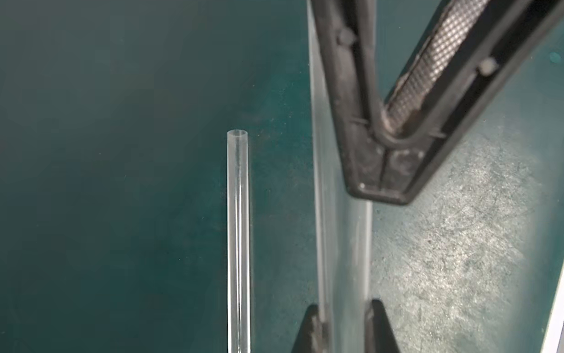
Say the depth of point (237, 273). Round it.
Somewhere near 24 cm.

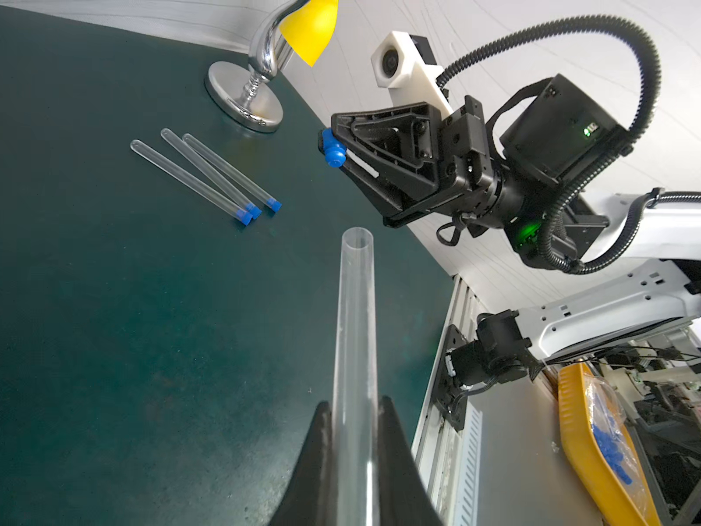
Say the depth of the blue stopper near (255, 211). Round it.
Somewhere near 42 cm.

